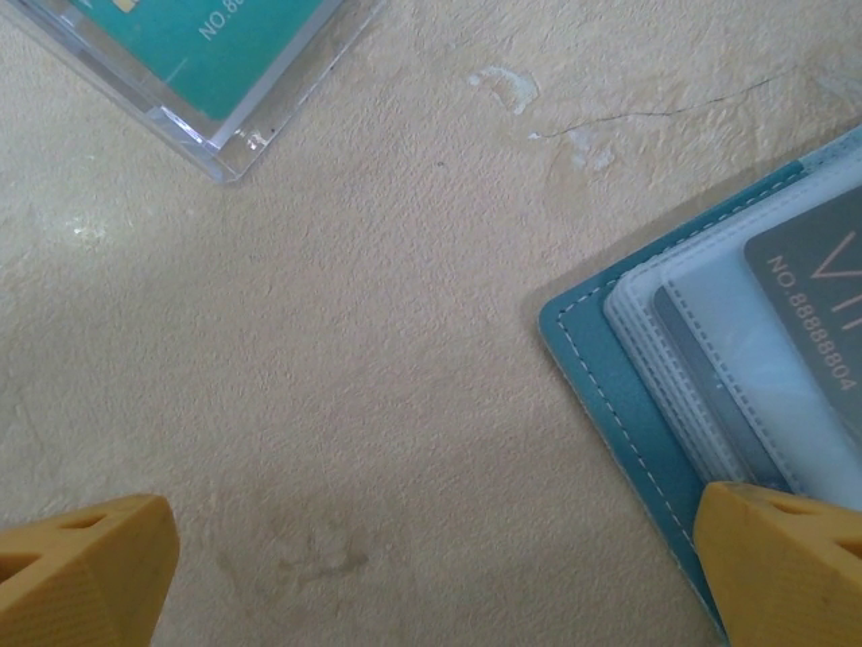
Q: In terms of the image's left and right, which way does the teal-green card at (208,47) go to reach the black card at (806,262)?
A: right
Q: Moving forward 33mm, would the gripper's fingertips stop short of the teal-green card at (208,47)?
A: Yes
Q: Does the teal-green card at (208,47) need to move down or up in the image so that it reaches the black card at (806,262)?
A: down
